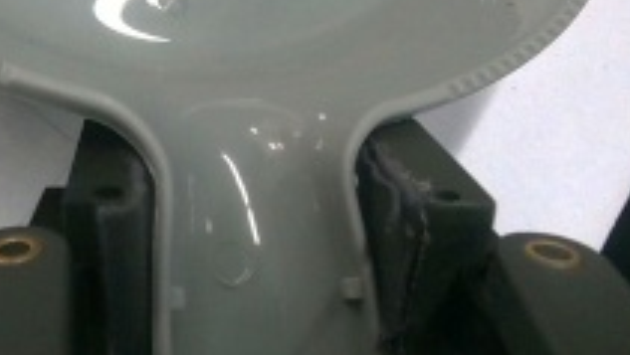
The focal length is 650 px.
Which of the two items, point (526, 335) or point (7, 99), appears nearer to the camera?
point (526, 335)

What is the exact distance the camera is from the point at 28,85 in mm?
79

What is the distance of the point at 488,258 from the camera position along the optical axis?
0.275ft

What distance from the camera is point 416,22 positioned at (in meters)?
0.12

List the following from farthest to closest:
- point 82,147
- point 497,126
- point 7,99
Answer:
point 497,126, point 7,99, point 82,147

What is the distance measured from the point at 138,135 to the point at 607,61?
13.5 centimetres

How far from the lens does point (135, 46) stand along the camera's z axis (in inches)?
4.27

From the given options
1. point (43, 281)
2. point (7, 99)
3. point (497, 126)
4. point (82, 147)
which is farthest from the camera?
point (497, 126)

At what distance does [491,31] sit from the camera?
0.380 ft

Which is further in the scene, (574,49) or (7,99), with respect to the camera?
(574,49)

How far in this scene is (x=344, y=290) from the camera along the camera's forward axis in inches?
3.47

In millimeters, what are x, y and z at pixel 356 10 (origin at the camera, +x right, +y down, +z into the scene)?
(7, -32, 129)

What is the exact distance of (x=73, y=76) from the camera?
0.284 ft

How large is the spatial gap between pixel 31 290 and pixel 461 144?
0.11 metres

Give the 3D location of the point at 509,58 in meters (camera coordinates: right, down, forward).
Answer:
(0.030, -0.019, 0.110)

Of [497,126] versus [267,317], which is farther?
[497,126]

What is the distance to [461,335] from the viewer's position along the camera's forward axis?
86mm

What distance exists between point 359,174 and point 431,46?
0.105 feet

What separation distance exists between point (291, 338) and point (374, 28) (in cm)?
6.5

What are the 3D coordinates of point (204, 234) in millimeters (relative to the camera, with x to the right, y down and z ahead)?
(-15, 8, 87)

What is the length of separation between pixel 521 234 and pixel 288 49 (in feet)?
0.18

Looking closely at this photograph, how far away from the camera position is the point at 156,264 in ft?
0.27
